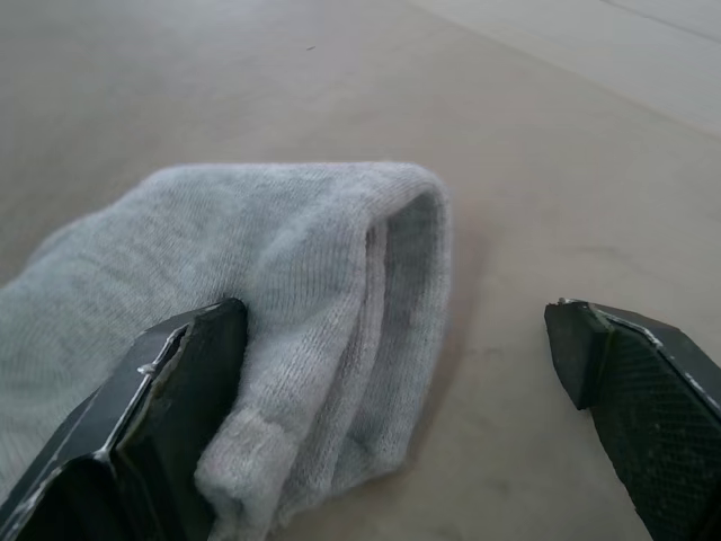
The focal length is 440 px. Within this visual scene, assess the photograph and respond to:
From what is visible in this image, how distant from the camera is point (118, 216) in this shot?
0.112 m

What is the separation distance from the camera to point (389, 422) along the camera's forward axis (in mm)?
94

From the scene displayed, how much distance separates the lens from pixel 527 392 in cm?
9.7

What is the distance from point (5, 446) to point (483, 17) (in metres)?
0.203

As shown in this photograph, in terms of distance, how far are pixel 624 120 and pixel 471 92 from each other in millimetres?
49

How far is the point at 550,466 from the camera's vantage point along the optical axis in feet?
0.287

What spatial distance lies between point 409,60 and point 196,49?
0.346 ft

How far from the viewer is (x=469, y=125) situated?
14.5cm

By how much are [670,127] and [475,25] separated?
0.084 metres

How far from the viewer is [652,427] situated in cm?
6.8

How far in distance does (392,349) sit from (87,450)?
0.062 m

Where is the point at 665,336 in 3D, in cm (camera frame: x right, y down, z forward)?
(4.9, 1.1, 7.1)

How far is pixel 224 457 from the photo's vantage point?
67 millimetres

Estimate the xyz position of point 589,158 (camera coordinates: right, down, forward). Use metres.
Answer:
(0.067, -0.032, 0.129)

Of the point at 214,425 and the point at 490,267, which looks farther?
the point at 490,267

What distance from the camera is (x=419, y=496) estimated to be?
89 millimetres

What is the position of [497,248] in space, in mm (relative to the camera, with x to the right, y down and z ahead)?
(36, -5, 117)

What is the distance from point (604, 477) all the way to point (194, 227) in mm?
104

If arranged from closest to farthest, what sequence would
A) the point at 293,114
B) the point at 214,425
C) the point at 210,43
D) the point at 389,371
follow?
the point at 214,425 → the point at 389,371 → the point at 293,114 → the point at 210,43

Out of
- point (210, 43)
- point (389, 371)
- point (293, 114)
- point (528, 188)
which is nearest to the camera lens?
point (389, 371)

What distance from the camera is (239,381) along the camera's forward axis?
3.36 inches

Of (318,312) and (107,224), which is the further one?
(107,224)

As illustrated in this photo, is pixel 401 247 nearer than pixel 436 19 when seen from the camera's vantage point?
Yes
